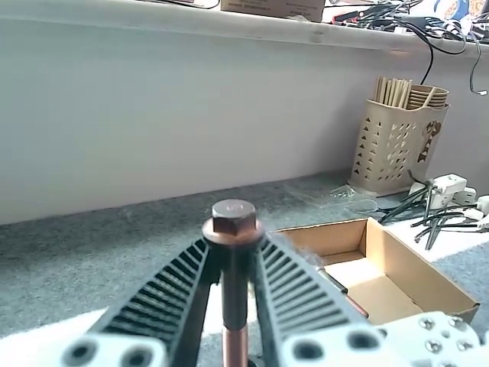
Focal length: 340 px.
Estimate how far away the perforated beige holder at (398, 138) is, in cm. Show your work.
True size ≈ 15.1 cm
Edges: (386, 194), (406, 110)
Apparent size = √((406 - 386)² + (194 - 110)²) = 86 px
Distance from the camera = focal length · true size / apparent size = 340 · 15.1 / 86 = 59.7 cm
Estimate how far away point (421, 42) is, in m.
0.641
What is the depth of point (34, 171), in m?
0.431
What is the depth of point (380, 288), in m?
0.389
